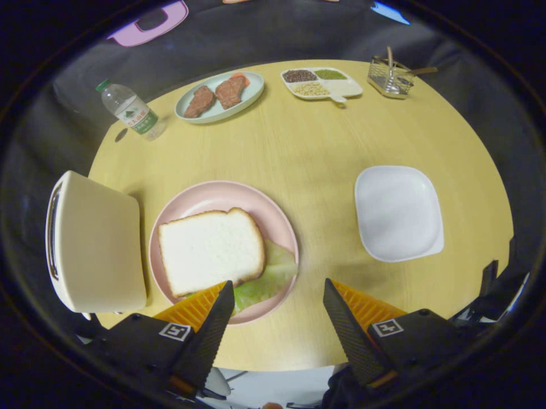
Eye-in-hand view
1. Compare the depth of point [289, 76] and the bread slice at [211, 250]. Which is farther?
point [289, 76]
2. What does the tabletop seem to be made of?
The tabletop looks like light wood or a wood-look laminate.
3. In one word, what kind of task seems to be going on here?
Cooking
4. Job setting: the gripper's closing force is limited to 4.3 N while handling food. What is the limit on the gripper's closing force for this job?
The closing force is limited to 4.3 N.
5. What's nearer the camera in this picture, the pink plate at [208, 196] or point [390, 253]?
point [390, 253]
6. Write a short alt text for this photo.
Gripper above a table with food items
